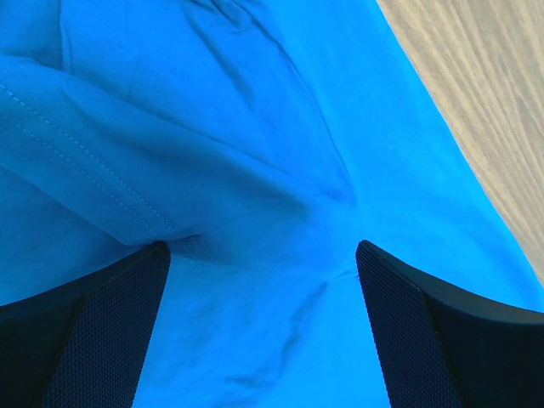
Query: What about the cloth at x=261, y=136, within 3.1 centimetres of the jaw tips?
Result: Nope.
